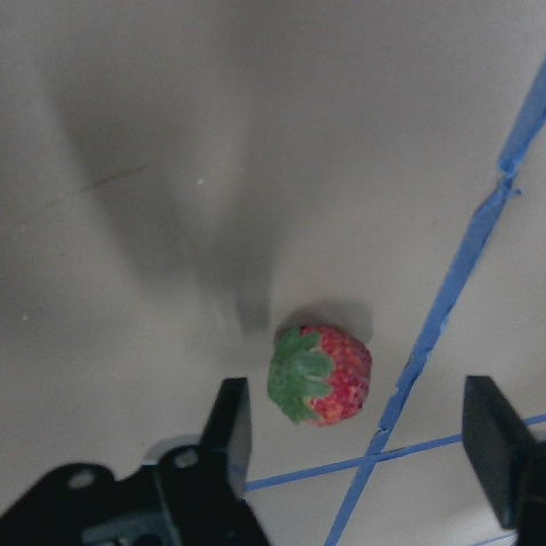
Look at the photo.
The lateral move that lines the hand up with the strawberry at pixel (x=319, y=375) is 1.2 centimeters to the left.
